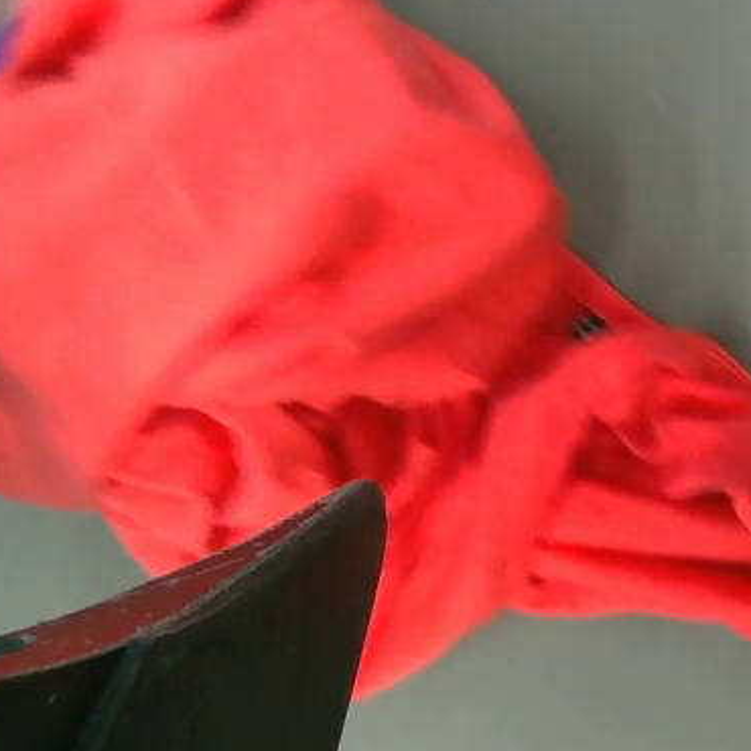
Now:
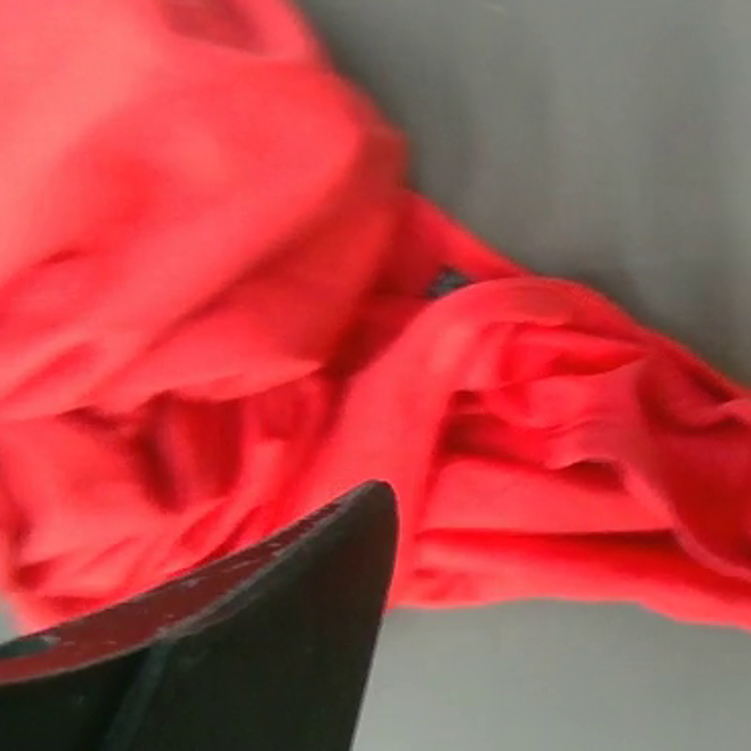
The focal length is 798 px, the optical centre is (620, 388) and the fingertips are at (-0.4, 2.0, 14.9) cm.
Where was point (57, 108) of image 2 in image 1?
[327, 156]
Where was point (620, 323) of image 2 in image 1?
[741, 378]
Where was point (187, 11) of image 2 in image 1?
[424, 87]
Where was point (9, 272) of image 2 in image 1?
[272, 283]
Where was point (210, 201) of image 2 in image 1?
[427, 241]
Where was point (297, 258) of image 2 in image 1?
[481, 295]
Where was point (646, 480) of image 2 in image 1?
out of view
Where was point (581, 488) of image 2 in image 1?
[693, 517]
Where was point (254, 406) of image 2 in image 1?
[417, 418]
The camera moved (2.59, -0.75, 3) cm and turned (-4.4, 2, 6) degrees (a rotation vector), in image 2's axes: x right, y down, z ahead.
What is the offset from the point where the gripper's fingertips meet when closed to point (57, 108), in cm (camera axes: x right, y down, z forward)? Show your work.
Same point in image 1: (327, 156)
Lens distortion: small
With the camera's turn undone = (327, 156) rotated by (4.4, -2, -6) degrees = (260, 119)
Shift in x = 260 - 57 = 203 px
Pixels from centre = 260 - 620 = -360 px
Depth = (focal length × move right - pixels from centre × move ahead) / shift = (798 × 2.59 - (-360) × 3) / 203 = (2066.82 - (-1080)) / 203 = 3146.82 / 203 = 15.5 cm
Right of the camera ≈ -11.1 cm
Down from the camera ≈ -5.5 cm
Offset = (right, down, depth) - fingertips = (-11.1, -5.5, 15.5) - (-0.4, 2.0, 14.9) = (-10.7, -7.5, 0.6) cm
Would the fingertips close on that exact spot? no
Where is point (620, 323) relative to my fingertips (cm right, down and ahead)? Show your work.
Same point in image 1: (741, 378)
Lens distortion: small
With the camera's turn undone = (741, 378) rotated by (4.4, -2, -6) degrees = (708, 306)
Shift in x = 708 - 620 = 88 px
Pixels from centre = 708 - 620 = 88 px
Depth = (focal length × move right - pixels from centre × move ahead) / shift = (798 × 2.59 - 88 × 3) / 88 = (2066.82 - 264) / 88 = 1802.82 / 88 = 20.5 cm
Right of the camera = (x - centre x) × depth / focal length = (620 - 620) × 20.5 / 798 = 0.0 cm
Down from the camera = (y - centre y) × depth / focal length = (323 - 388) × 20.5 / 798 = -1.7 cm
Offset = (right, down, depth) - fingertips = (0.0, -1.7, 20.5) - (-0.4, 2.0, 14.9) = (0.4, -3.7, 5.6) cm
Would the fingertips close on that exact spot? no
